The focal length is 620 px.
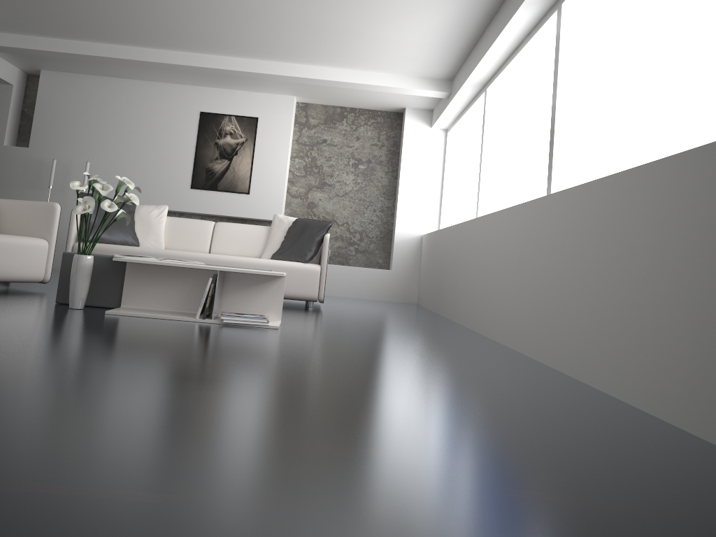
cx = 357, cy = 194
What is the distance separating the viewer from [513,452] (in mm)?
1442

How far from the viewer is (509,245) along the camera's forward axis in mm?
3913

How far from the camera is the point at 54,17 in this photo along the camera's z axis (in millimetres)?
5963

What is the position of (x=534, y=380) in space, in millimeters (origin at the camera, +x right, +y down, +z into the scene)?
(727, 766, 2535)

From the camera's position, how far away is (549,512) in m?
1.08

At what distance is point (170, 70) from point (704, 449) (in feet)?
22.5

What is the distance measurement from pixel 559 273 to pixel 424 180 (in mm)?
4952

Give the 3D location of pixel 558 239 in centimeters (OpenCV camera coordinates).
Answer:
(100, 22, 307)

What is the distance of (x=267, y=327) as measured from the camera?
3.50 m

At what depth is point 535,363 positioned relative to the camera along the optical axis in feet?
10.1

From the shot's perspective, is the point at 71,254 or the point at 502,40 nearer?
the point at 71,254

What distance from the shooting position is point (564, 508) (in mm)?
1111

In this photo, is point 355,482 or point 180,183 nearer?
point 355,482

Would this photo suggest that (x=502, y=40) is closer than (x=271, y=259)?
Yes

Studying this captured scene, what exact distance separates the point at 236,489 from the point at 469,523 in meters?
0.39

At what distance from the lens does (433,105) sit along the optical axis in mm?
7811

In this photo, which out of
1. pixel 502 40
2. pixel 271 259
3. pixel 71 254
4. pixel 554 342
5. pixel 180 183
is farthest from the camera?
pixel 180 183

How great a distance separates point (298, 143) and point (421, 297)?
8.53 ft

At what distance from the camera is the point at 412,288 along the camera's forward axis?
306 inches

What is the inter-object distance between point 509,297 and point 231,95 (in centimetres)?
524

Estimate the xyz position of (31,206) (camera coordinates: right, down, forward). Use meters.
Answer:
(-2.50, 0.09, 4.72)

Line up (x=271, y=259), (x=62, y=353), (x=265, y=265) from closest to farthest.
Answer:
1. (x=62, y=353)
2. (x=265, y=265)
3. (x=271, y=259)

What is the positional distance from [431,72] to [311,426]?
542 cm
